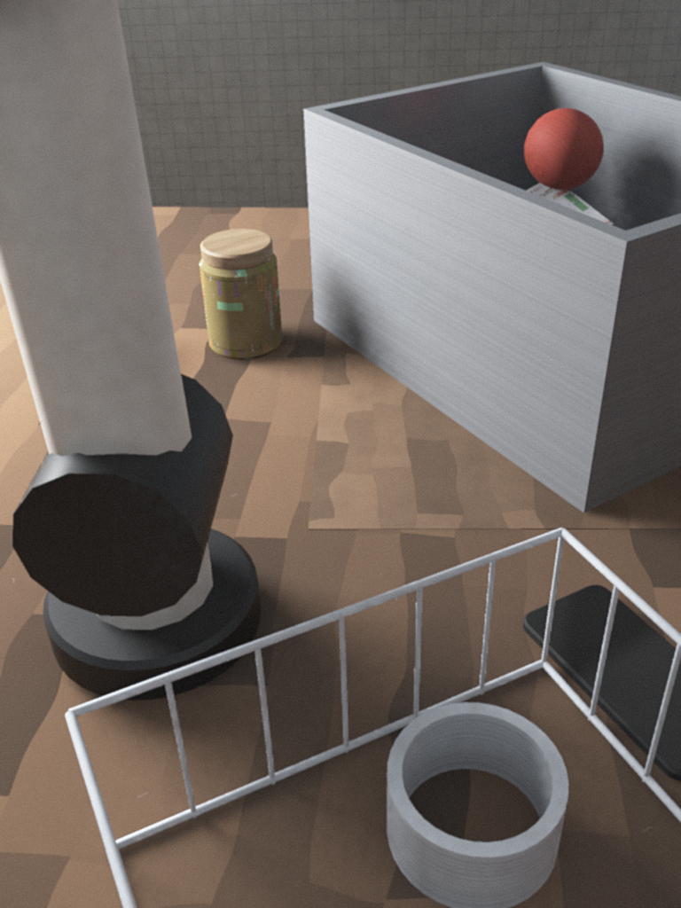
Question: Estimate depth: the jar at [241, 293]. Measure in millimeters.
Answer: 878

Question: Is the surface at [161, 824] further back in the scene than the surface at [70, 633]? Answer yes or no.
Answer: no

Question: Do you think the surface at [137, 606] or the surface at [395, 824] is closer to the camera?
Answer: surface at [395, 824]

